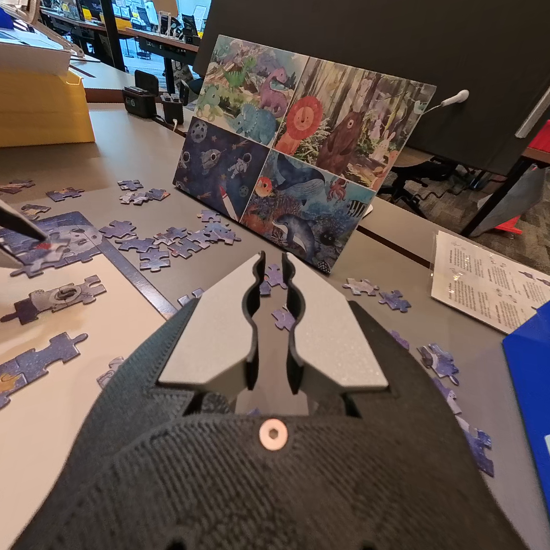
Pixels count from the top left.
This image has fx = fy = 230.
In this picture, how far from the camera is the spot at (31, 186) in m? 0.324 m
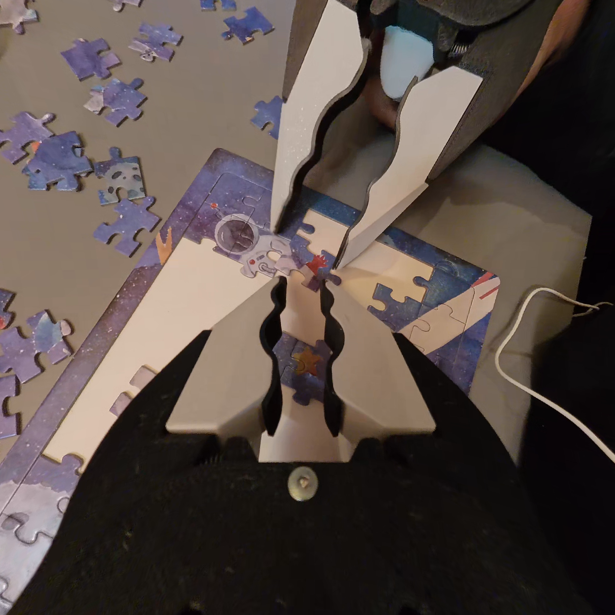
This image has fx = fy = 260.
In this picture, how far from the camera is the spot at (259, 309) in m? 0.107 m
